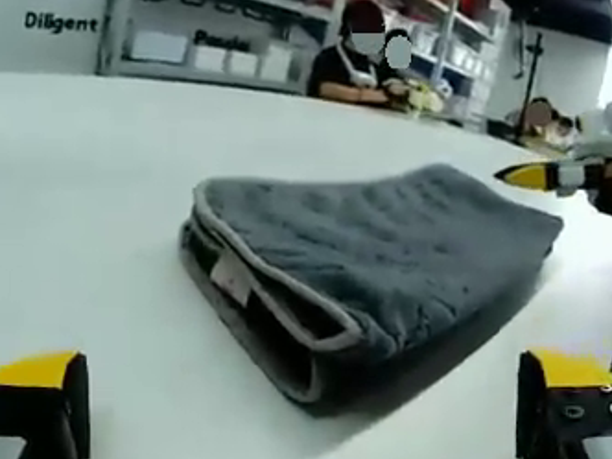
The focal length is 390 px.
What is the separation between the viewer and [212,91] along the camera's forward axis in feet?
3.37

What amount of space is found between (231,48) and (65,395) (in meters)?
3.12

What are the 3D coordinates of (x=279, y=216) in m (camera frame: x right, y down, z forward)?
(-0.016, -0.008, 0.241)

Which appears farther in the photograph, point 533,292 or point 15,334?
point 533,292

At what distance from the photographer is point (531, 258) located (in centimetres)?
28.4

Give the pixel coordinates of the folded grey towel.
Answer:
(371,268)

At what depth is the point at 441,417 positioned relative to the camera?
0.538 ft

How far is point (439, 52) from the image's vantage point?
135.22 inches

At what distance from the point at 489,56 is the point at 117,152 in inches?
210.88

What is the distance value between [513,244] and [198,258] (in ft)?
0.83

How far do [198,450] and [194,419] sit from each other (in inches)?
0.61

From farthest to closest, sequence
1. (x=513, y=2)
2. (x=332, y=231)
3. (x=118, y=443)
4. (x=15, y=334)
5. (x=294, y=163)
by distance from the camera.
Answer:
(x=513, y=2)
(x=294, y=163)
(x=332, y=231)
(x=15, y=334)
(x=118, y=443)

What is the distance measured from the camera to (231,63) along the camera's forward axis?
2.50 metres

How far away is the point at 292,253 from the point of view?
19.1cm

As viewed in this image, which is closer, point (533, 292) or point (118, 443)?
point (118, 443)

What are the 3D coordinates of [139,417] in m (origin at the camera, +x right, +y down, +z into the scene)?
(-0.064, 0.075, 0.130)

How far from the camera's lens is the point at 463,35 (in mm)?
4085

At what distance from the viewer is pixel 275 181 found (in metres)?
0.28
